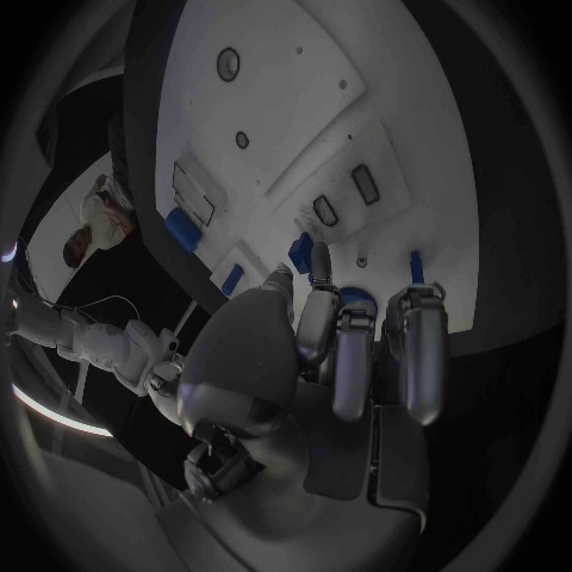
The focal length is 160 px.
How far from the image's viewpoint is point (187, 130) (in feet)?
0.404

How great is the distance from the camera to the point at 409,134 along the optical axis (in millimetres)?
67

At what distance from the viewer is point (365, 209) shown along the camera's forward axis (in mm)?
109

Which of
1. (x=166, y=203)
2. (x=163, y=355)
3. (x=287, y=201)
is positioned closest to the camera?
(x=287, y=201)

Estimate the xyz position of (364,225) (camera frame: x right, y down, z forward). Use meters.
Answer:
(0.060, -0.039, 0.118)

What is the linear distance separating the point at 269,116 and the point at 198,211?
13.4 cm

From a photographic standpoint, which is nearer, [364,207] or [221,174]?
[364,207]

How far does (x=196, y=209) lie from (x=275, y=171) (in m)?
0.122

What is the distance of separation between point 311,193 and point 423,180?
0.281ft

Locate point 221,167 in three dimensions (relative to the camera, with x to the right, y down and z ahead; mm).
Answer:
(-71, -101, 144)

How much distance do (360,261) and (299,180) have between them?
0.077 m

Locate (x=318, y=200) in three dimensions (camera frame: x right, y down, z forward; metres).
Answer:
(0.024, -0.055, 0.122)

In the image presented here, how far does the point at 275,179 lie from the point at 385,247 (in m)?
0.107

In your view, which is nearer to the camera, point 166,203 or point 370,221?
point 370,221

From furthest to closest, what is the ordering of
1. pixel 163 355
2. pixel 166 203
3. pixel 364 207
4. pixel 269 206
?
pixel 163 355
pixel 166 203
pixel 269 206
pixel 364 207

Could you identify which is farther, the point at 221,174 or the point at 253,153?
the point at 221,174

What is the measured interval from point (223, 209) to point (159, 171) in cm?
13.9

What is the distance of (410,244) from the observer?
0.377 feet

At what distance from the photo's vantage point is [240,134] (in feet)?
0.349

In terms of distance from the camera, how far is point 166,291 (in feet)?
3.420

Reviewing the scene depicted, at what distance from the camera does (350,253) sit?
152 mm

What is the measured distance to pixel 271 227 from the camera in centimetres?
17.4

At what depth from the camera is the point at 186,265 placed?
37.3 cm
